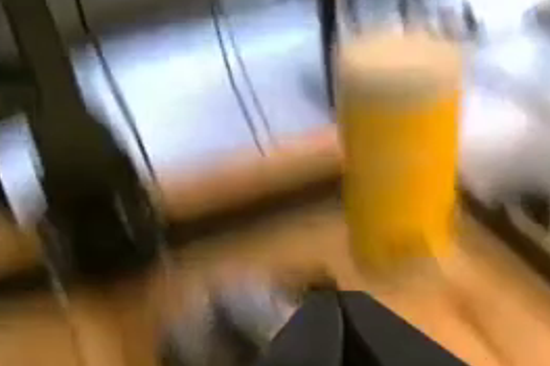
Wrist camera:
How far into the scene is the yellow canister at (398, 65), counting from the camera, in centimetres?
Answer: 53.7 cm.
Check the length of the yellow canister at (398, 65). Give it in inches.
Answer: 8.0 in.
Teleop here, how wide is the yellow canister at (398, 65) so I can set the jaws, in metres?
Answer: 0.096 m.
